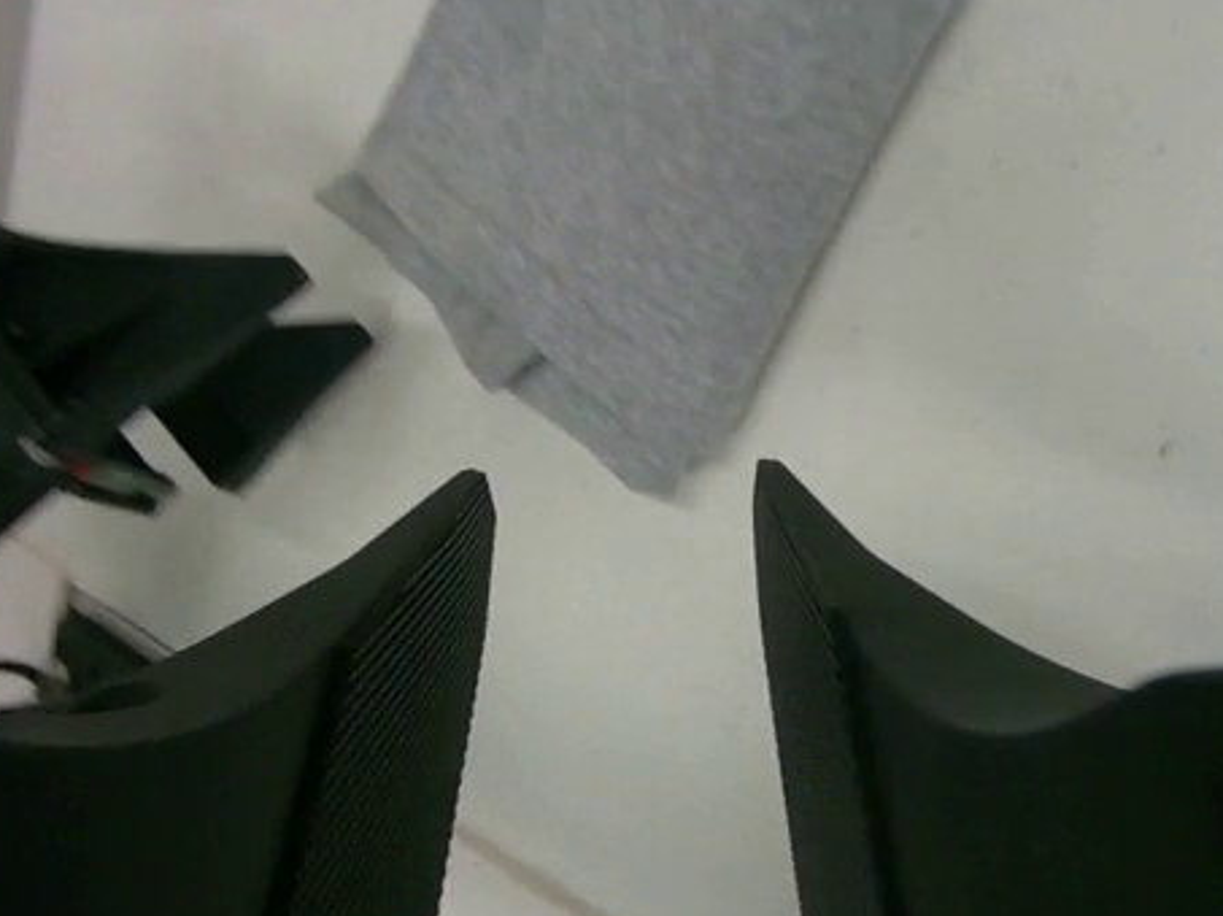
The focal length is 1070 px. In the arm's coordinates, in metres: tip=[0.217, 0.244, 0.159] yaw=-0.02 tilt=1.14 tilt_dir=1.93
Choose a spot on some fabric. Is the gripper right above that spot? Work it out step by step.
Fabric: pixel (670, 52)
Going straight down, the gripper lands at: (999, 486)
Gap right in the picture ≈ -0.092 m
Gap up in the picture ≈ 0.134 m
Picture right, in the arm's axes = (cos(yaw), sin(yaw)) = (cos(-0.02), sin(-0.02)) = (1.000, -0.020)
Picture up, in the arm's axes = (-sin(yaw), cos(yaw)) = (0.020, 1.000)
Move = gap right × picture right + gap up × picture up = -0.092 × (1.000, -0.020) + 0.134 × (0.020, 1.000) = (-0.089, 0.136) m
New position = tip + move = (0.217, 0.244) + (-0.089, 0.136) = (0.128, 0.380) m
Length of the move = √((-0.089)² + 0.136²) = 0.163 m
Lined up (within 0.02 m)? 0.163 ≥ 0.02, so no
